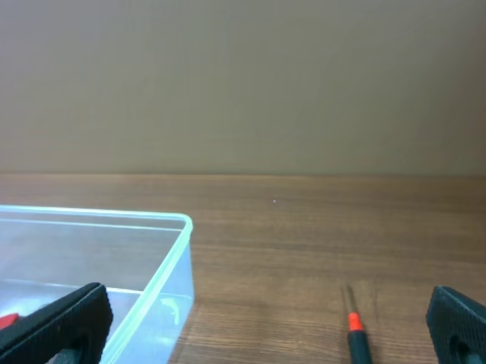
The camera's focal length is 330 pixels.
What advance is still needed to bring the fingertips level with the container at column 28, row 252? In inches, please. Reply in plain English. Roughly 8.7 inches ahead of the tips.
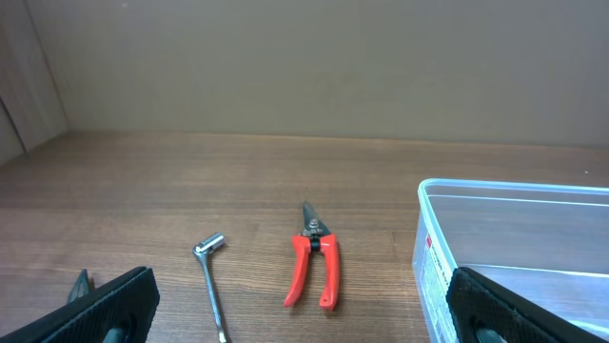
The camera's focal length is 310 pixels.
What advance is still needed to bring the fingertips level with the container at column 523, row 232? In inches, please. Reply in plain English. Roughly 7.3 inches ahead of the tips.
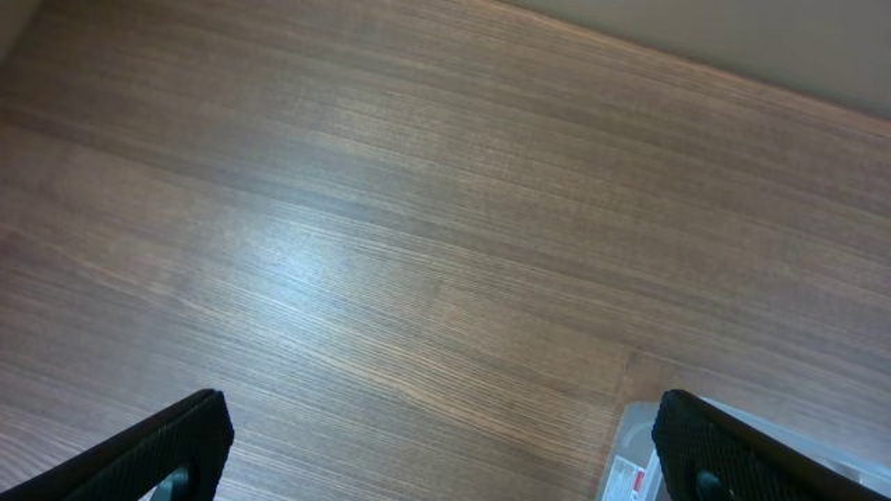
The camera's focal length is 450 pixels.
What advance is still needed to bring the fingertips level with the white label at column 627, row 473? In inches, please. Reply in plain English. Roughly 6.4 inches ahead of the tips.
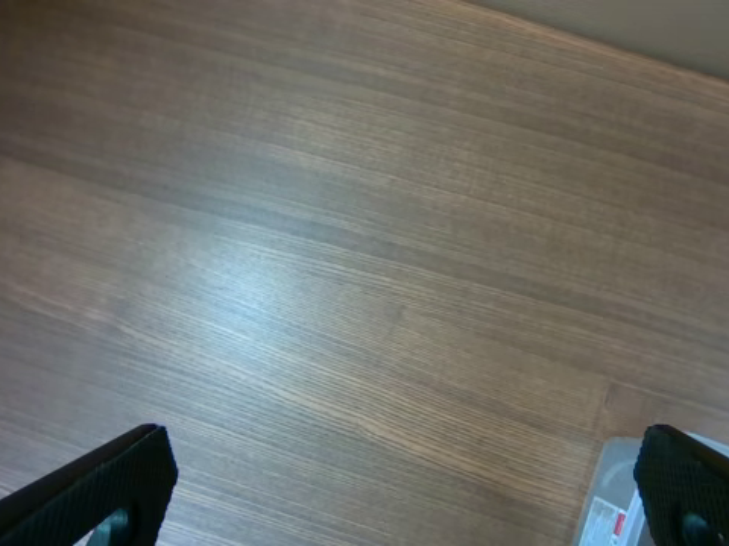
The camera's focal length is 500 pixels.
What advance is still needed to bring the fingertips level with the white label at column 606, row 516? In inches, please. Reply in plain English. Roughly 6.4 inches ahead of the tips.
